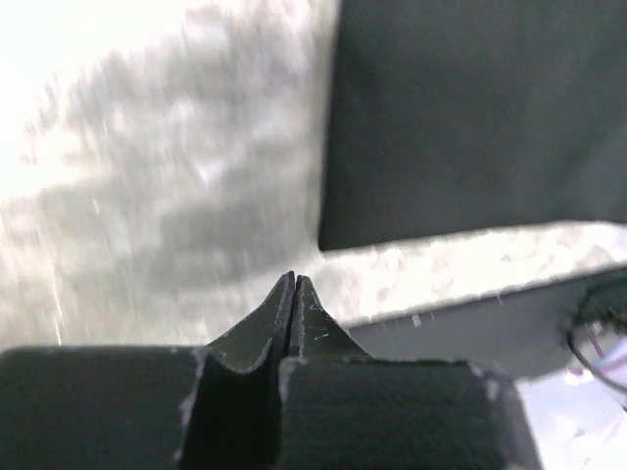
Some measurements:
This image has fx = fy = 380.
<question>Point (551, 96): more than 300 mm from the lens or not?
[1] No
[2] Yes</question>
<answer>[1] No</answer>
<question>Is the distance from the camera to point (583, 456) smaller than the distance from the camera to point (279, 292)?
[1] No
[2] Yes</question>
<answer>[1] No</answer>
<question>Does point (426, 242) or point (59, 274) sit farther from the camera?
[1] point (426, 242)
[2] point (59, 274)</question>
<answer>[1] point (426, 242)</answer>
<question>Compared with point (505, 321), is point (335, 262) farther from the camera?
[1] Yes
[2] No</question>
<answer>[2] No</answer>
